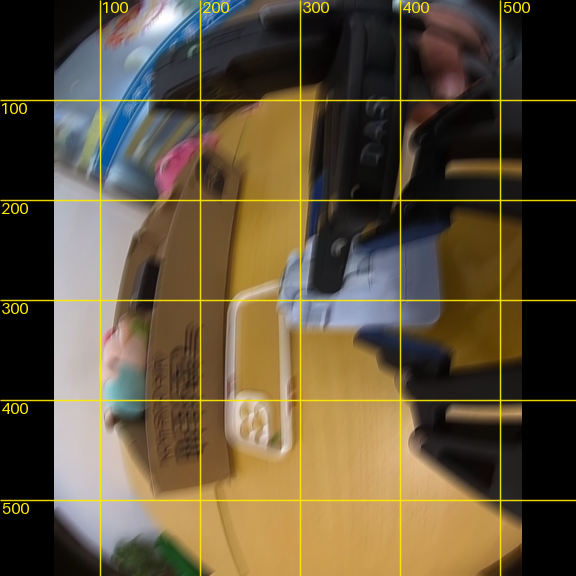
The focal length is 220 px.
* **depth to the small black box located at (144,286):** 344 millimeters
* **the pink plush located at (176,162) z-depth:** 438 millimeters
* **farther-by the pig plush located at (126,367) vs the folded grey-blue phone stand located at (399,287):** 173 millimeters
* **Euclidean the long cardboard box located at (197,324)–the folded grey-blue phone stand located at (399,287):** 177 millimeters
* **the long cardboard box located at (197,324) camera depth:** 193 millimeters
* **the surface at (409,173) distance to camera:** 153 millimeters
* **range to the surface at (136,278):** 388 millimeters
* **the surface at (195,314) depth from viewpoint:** 194 millimeters
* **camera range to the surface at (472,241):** 112 millimeters
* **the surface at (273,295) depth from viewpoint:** 199 millimeters
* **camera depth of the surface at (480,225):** 109 millimeters
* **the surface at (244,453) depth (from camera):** 170 millimeters
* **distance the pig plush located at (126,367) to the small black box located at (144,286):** 157 millimeters
